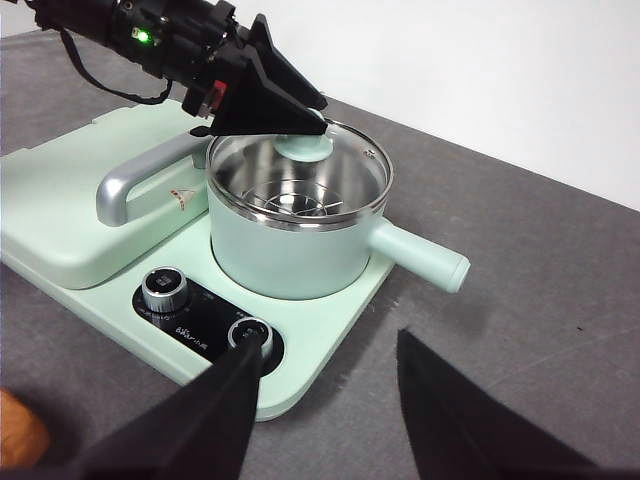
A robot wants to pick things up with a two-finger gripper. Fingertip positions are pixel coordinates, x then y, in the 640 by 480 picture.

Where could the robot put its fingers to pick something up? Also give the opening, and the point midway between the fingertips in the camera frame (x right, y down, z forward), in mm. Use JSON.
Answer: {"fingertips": [[130, 275], [205, 313]], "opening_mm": 74, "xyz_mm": [-130, 45, 365]}

